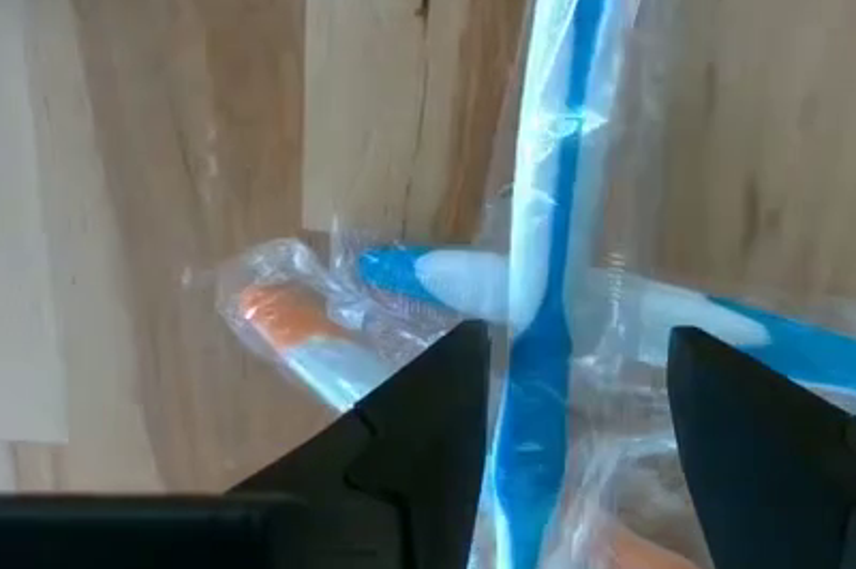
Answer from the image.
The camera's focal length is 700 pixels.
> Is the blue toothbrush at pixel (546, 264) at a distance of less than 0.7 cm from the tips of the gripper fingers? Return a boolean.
False
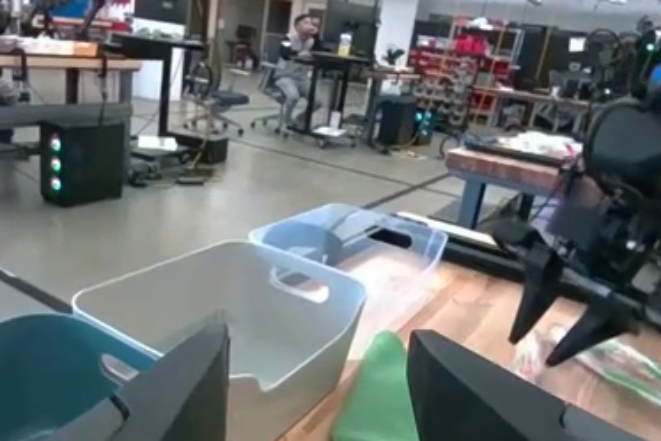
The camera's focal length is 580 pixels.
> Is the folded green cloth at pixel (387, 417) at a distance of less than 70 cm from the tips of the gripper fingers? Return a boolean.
True
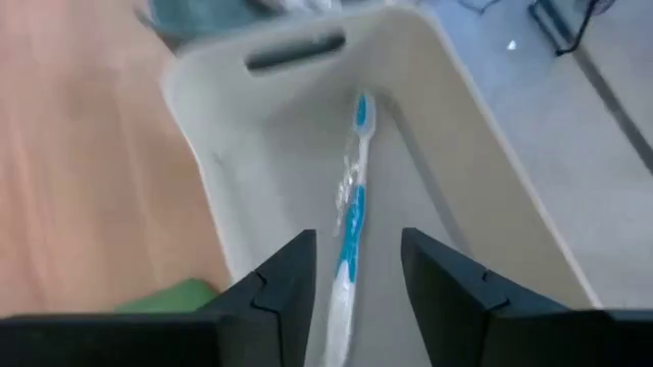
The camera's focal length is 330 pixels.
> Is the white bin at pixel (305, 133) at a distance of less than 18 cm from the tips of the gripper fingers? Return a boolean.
True
